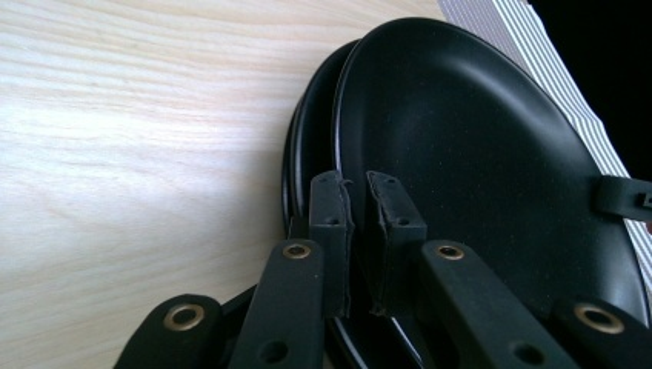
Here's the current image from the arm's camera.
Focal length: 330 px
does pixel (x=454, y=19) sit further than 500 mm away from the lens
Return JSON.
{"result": false}

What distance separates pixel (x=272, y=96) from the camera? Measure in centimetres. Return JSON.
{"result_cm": 17.5}

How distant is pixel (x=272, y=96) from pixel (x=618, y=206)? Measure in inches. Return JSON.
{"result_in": 8.5}

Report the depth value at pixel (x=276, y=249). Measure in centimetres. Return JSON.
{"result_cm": 7.3}

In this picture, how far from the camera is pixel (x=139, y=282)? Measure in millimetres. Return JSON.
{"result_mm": 112}

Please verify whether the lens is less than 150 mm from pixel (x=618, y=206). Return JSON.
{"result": false}

